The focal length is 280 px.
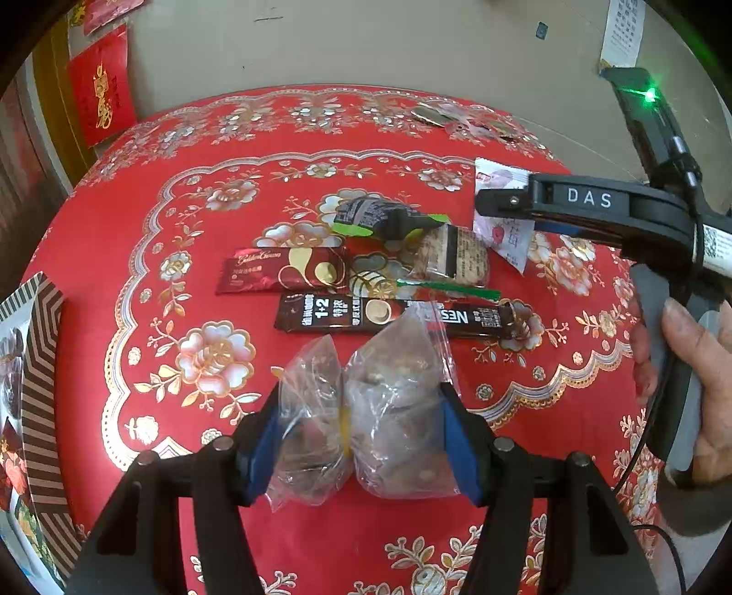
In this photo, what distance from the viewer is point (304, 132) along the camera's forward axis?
276 mm

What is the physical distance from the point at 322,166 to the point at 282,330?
0.566ft

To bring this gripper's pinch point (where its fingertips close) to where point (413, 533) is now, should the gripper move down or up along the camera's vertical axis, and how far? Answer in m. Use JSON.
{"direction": "down", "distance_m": 0.075}

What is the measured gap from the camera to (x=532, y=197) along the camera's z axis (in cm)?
10.6

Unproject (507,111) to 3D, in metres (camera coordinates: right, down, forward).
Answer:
(0.352, -0.493, 0.477)

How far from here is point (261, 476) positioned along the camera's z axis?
0.07m

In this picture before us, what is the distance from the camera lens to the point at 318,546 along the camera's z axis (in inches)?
3.94

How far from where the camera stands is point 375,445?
87 millimetres

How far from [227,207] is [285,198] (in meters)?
0.05

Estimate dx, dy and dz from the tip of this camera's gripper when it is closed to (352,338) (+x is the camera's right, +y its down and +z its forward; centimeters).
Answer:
(-0.5, -2.2, 2.6)

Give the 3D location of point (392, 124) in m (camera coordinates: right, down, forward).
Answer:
(0.041, -0.255, 0.312)

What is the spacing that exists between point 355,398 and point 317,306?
0.239 ft

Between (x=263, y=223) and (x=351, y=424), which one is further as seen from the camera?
(x=263, y=223)

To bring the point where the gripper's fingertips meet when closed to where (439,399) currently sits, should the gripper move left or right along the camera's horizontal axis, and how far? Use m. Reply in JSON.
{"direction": "right", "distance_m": 0.030}

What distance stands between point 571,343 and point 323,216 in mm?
218

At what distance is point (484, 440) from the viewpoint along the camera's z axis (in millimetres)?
78

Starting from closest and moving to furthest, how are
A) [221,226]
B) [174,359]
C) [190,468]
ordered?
[190,468], [174,359], [221,226]

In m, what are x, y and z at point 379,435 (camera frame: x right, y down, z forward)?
(0.006, 0.040, 0.088)

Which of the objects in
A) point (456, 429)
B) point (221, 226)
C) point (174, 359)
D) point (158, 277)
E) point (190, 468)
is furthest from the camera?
point (221, 226)

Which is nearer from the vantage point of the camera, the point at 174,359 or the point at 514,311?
the point at 174,359

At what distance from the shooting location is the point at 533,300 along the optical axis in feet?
0.62

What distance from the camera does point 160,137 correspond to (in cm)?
27.2

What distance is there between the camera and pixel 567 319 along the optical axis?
0.606 feet

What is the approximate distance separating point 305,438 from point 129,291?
17.3 centimetres

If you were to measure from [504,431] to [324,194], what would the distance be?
21.8 cm

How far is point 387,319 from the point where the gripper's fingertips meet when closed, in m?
0.04

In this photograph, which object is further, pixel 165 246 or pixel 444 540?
pixel 165 246
